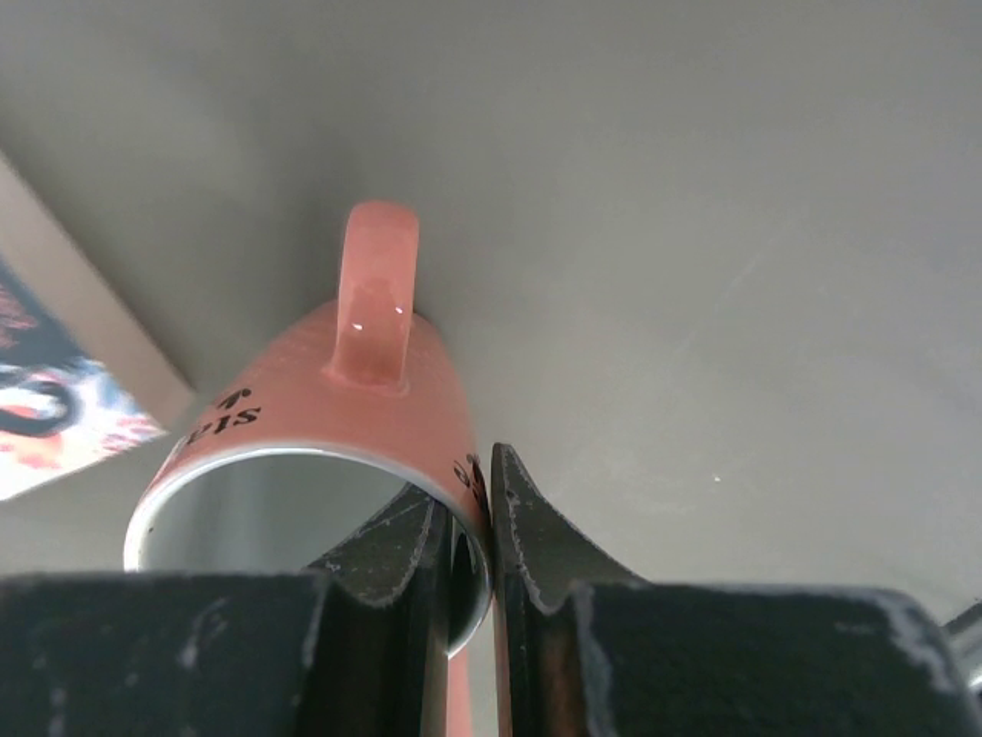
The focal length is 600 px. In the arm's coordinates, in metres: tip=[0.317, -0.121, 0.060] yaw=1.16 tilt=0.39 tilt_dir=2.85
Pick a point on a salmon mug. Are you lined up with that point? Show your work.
Salmon mug: pixel (349, 413)
Spot straight below the gripper: (485, 367)
Error right in the image ≈ -0.021 m
Error up in the image ≈ 0.029 m, after correcting for the viewing angle (in raw pixels, the point is below the landing spot)
Image right, in the arm's axes = (cos(yaw), sin(yaw)) = (cos(1.16), sin(1.16)) = (0.399, 0.917)
Image up, in the arm's axes = (-sin(yaw), cos(yaw)) = (-0.917, 0.399)
Move = error right · image right + error up · image up = -0.021 · (0.399, 0.917) + 0.029 · (-0.917, 0.399) = (-0.035, -0.008) m
Goal = tip + move = (0.317, -0.121) + (-0.035, -0.008) = (0.282, -0.129) m
Distance to move = √((-0.035)² + (-0.008)²) = 0.036 m
Lined up (within 0.02 m)? 0.036 ≥ 0.02, so no
